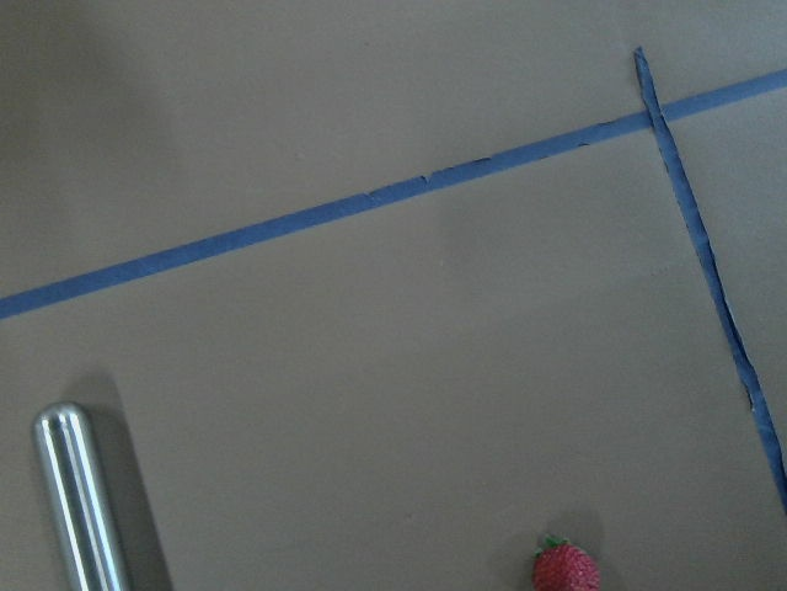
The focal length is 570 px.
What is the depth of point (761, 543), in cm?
30.0
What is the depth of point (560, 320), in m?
0.30
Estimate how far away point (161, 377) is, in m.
0.28
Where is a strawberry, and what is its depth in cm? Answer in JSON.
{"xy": [563, 566], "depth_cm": 26.8}
